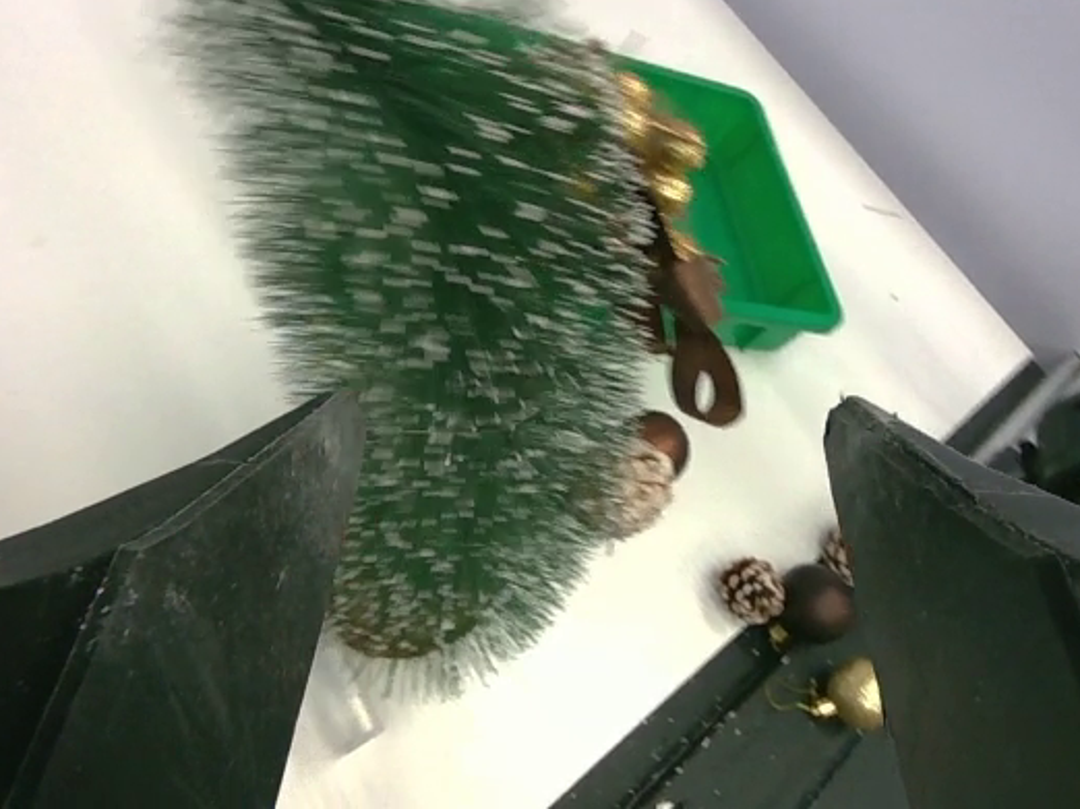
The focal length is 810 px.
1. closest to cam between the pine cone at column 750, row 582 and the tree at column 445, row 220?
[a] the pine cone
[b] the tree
[b]
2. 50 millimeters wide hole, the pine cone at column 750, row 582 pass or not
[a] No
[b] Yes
[b]
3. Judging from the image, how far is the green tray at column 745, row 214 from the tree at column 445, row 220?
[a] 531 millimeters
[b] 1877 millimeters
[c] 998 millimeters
[a]
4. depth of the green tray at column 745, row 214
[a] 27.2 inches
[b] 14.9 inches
[a]
